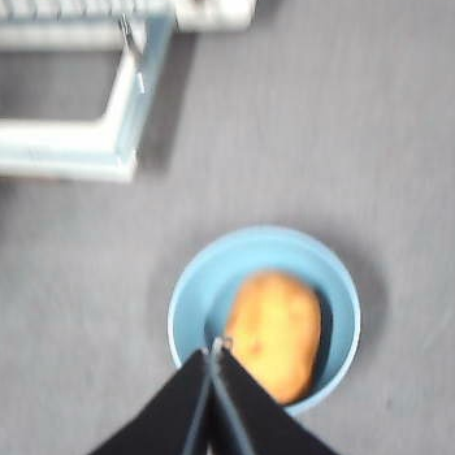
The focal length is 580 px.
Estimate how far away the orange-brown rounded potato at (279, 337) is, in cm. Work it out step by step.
Real span ≈ 5.7 cm
Endpoints: (227, 326), (317, 345)
Span in the image = √((317 - 227)² + (345 - 326)²) = 92 px
Distance = focal length × real span / span in the image = 580 × 5.7 / 92 = 35.9 cm
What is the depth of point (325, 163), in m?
0.45
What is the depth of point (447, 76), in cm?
45.5
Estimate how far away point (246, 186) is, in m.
0.46
